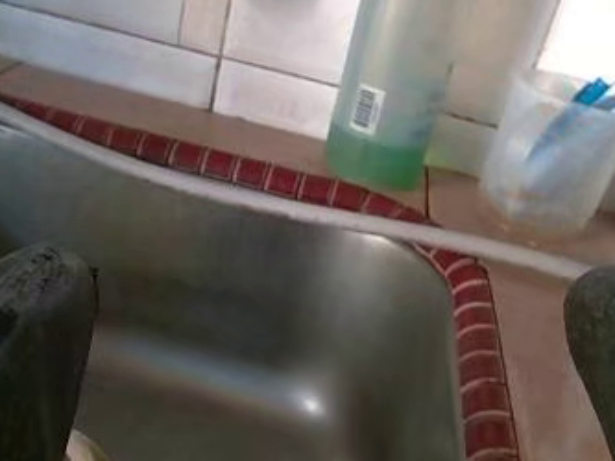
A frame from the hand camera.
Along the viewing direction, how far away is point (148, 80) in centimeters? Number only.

49.0

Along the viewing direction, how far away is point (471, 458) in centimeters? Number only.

26.6

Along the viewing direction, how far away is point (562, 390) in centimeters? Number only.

30.3

